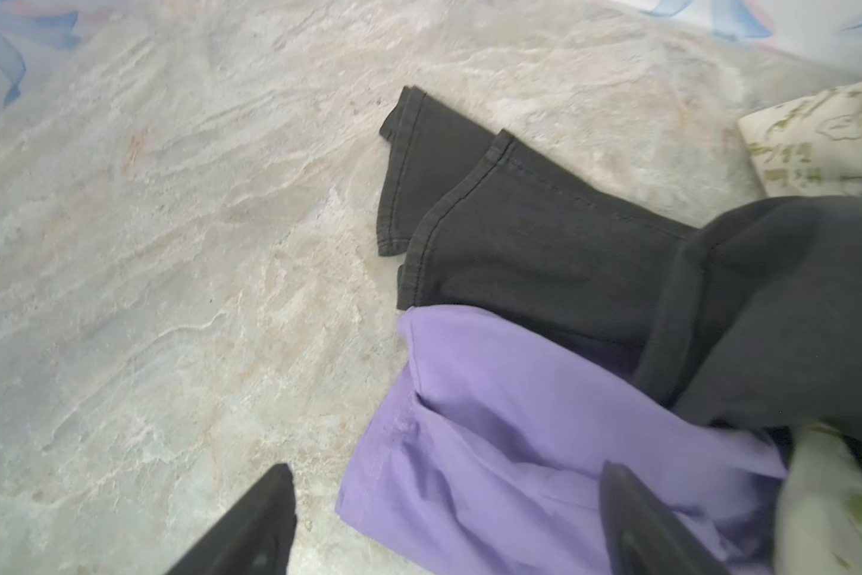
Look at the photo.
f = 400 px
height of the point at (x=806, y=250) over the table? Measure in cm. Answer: 13.0
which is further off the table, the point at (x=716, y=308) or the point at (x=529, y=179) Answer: point at (x=716, y=308)
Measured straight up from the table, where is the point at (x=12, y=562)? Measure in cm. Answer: 0.0
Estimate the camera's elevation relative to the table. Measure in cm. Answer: 32.3
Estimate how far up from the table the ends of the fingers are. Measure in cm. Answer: 21.7
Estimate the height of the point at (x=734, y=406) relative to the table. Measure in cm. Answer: 12.8
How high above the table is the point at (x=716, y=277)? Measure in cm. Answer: 10.0
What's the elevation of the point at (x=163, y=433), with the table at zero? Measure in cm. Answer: 0.0
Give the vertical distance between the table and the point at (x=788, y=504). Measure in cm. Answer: 8.7
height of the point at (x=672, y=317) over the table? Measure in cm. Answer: 9.8
